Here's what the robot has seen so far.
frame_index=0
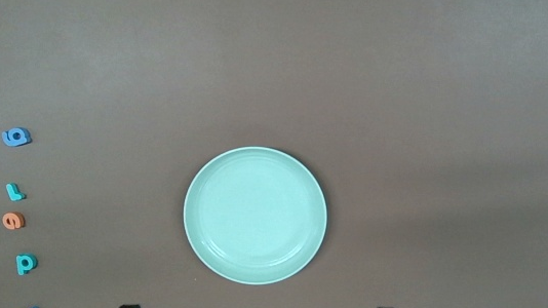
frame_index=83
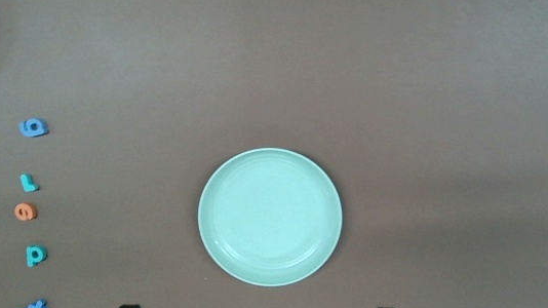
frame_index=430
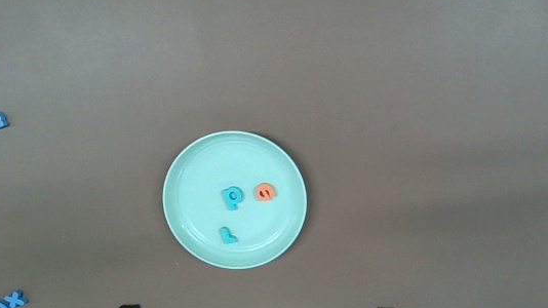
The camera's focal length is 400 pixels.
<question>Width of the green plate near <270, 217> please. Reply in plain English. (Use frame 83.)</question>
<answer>Approximately 199 millimetres.</answer>
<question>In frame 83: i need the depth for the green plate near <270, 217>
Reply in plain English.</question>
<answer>About 570 millimetres.</answer>
